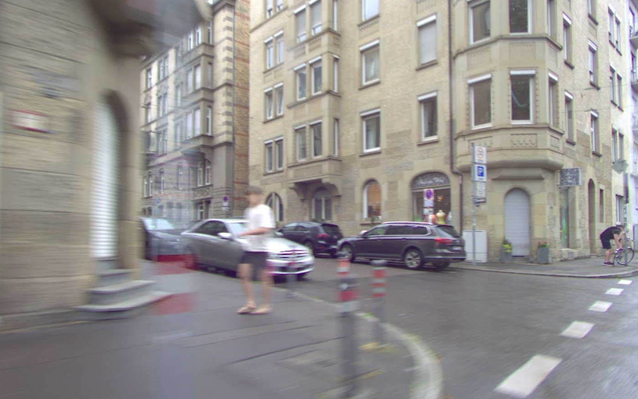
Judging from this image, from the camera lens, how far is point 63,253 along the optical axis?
5.19m

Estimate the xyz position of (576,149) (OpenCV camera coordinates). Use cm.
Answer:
(1083, -200, 2066)

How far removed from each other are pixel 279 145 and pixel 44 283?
2647 cm

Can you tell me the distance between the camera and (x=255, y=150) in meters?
29.5

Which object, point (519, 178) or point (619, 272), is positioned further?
point (519, 178)

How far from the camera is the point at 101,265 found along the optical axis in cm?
601

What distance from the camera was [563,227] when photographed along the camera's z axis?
1912 cm

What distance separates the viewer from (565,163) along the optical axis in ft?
61.3

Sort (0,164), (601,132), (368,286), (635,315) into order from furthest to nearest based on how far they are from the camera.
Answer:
(601,132)
(368,286)
(635,315)
(0,164)

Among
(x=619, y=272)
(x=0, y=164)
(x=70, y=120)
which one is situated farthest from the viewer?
(x=619, y=272)

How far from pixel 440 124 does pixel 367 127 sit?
16.4 feet

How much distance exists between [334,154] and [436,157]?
5.45 metres

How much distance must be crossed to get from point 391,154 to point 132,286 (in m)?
16.8

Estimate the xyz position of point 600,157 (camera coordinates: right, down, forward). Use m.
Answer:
(13.29, -1.87, 23.27)

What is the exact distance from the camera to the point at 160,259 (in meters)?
12.8

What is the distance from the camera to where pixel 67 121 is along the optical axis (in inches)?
210

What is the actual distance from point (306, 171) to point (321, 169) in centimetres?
110

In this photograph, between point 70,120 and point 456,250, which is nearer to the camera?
point 70,120

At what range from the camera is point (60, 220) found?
5192 millimetres

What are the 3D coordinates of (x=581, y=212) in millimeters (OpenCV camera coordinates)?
(11274, 570, 20973)

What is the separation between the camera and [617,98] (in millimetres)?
26456

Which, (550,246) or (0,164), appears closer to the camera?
(0,164)

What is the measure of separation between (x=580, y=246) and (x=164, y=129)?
108ft
